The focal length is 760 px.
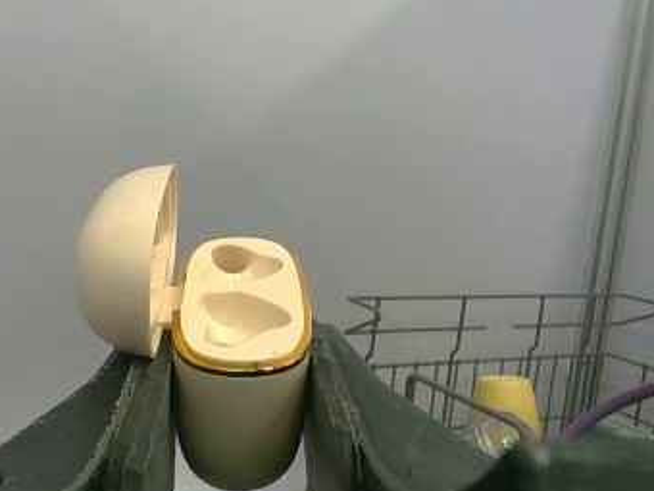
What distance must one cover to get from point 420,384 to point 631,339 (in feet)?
1.028

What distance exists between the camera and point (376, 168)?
850 millimetres

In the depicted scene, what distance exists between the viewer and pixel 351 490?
0.078 meters

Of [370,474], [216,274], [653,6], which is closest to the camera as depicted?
[370,474]

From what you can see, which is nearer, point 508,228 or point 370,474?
point 370,474

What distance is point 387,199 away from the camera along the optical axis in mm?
864

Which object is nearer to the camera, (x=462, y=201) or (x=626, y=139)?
(x=462, y=201)

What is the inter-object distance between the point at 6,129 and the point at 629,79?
77.3cm

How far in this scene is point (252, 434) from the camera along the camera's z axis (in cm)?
11.6

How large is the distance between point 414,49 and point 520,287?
0.339 m

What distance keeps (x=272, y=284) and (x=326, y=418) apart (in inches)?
1.31

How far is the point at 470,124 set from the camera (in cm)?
90.6

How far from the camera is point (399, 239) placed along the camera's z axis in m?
0.880

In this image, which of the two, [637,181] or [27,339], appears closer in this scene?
[27,339]

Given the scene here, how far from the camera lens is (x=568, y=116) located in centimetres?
98.5

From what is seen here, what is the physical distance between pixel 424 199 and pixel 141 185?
78.5 centimetres

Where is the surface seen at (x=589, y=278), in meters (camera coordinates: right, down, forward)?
(0.350, 0.044, 1.047)

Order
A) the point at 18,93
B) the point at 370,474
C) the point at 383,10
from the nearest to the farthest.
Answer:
the point at 370,474, the point at 18,93, the point at 383,10

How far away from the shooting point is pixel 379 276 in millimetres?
875

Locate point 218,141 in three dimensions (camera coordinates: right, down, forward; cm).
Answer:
(-10.9, -10.4, 75.1)

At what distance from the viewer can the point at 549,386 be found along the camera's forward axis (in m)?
1.010

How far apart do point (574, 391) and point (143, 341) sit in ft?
3.278

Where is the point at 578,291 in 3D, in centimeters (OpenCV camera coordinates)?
(33.3, 6.2, 104.1)
